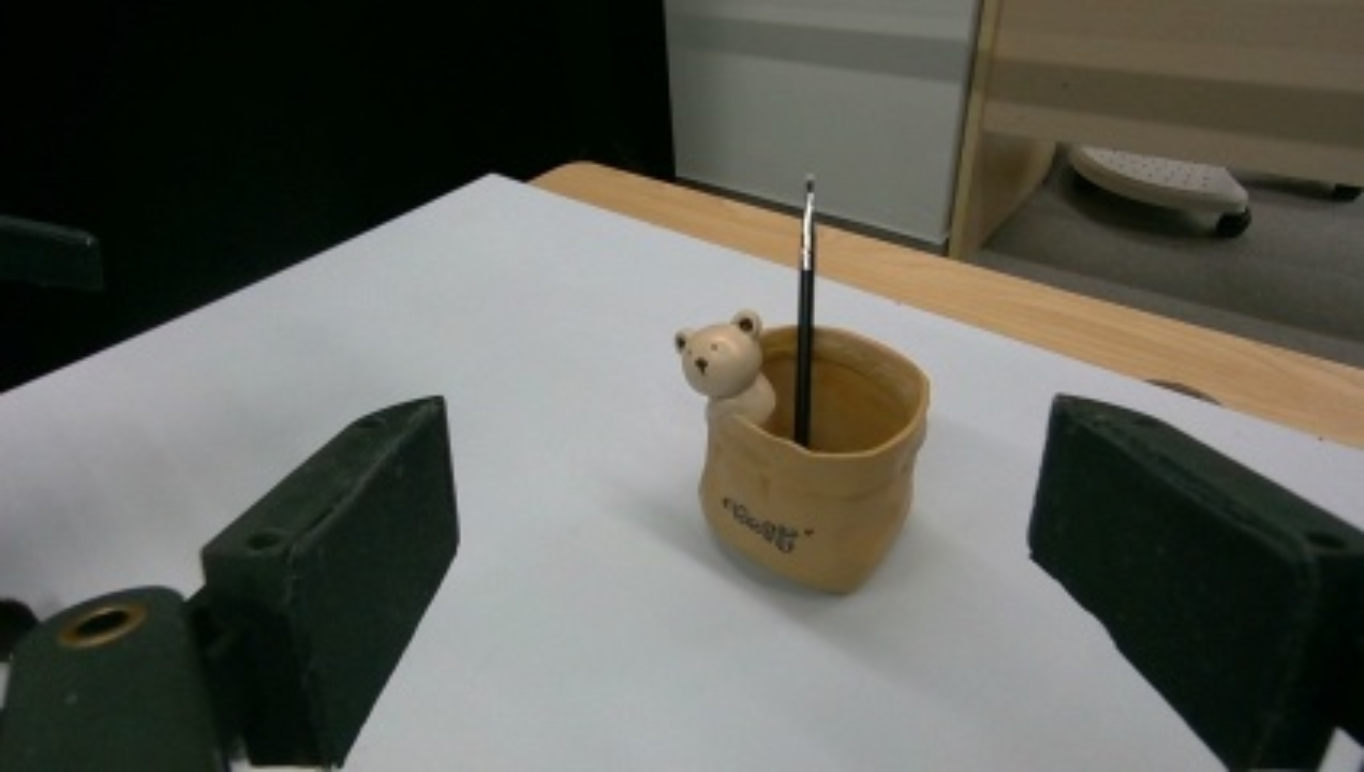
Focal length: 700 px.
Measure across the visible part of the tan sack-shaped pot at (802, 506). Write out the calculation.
True size ≈ 9.4 cm
Opposite edges: (770, 568), (857, 336)
Size in the image = √((857 − 770)² + (568 − 336)²) = 248 px
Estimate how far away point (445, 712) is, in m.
0.247
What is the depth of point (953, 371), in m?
0.363
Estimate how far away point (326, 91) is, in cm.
107.5
